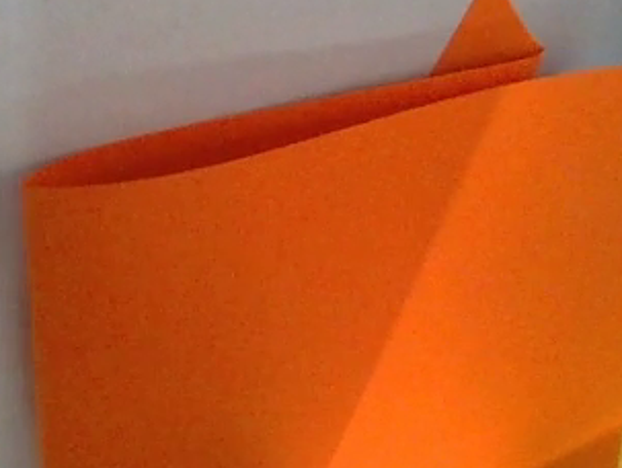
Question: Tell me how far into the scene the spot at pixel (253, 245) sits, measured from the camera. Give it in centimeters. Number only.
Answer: 7.6

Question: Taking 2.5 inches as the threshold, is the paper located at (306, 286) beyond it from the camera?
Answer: Yes

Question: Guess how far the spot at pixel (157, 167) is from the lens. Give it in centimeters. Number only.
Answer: 6.9

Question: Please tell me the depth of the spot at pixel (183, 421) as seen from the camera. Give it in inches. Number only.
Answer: 3.0

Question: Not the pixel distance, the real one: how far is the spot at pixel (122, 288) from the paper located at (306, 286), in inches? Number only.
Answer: 0.9

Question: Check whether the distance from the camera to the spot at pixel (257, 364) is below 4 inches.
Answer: Yes

